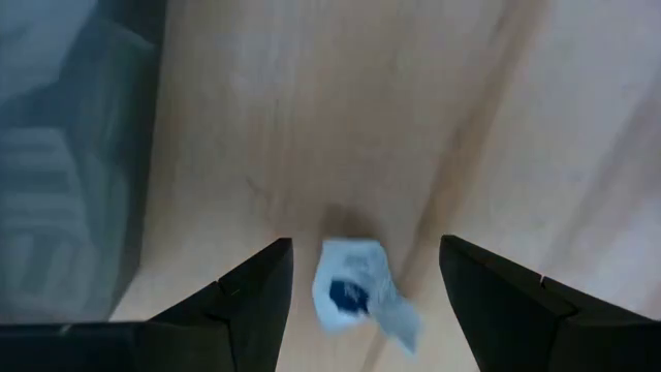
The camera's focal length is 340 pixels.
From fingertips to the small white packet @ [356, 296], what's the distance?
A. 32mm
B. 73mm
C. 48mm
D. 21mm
D. 21mm
